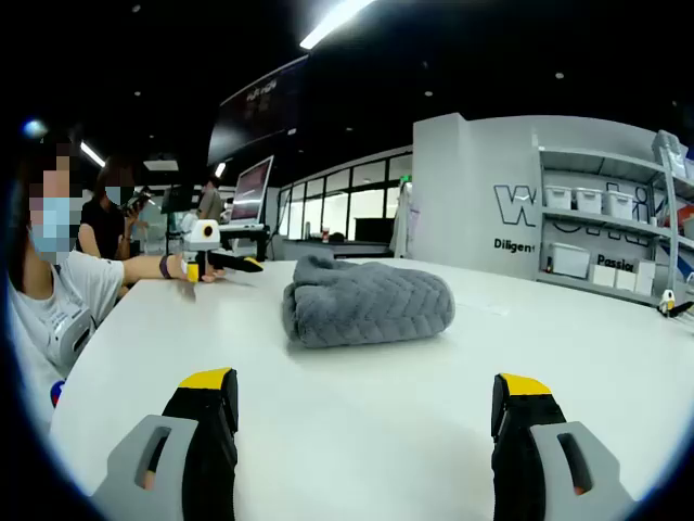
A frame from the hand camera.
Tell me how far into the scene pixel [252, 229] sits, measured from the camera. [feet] 2.2 feet
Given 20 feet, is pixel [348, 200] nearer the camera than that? yes
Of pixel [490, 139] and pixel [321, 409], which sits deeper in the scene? pixel [490, 139]
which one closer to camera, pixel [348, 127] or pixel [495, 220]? pixel [495, 220]
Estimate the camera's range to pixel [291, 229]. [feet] 19.2 feet
